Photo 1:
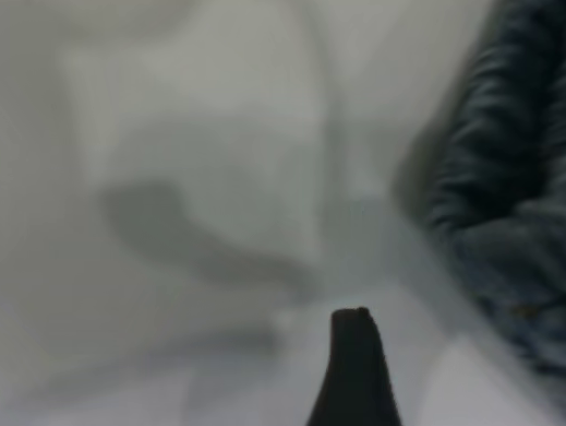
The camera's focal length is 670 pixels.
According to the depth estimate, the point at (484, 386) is 6.3 inches from the camera.
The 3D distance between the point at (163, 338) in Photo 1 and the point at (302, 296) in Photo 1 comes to 1.2 inches.
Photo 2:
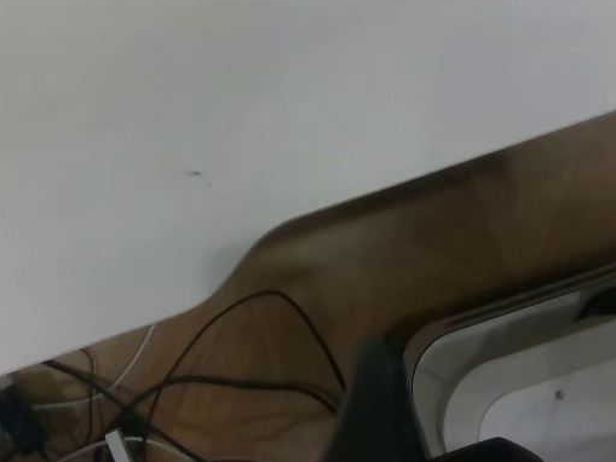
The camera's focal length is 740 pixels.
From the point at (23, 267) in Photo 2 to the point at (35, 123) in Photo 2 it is 2.6 inches.
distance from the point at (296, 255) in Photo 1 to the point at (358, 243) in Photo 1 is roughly 0.6 inches
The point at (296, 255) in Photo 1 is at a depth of 5.5 inches.
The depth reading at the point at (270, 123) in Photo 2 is 13.3 inches.
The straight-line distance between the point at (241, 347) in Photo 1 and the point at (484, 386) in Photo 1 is 2.5 inches.
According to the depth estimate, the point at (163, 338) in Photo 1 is 5.1 inches from the camera.
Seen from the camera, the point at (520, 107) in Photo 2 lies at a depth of 13.7 inches.
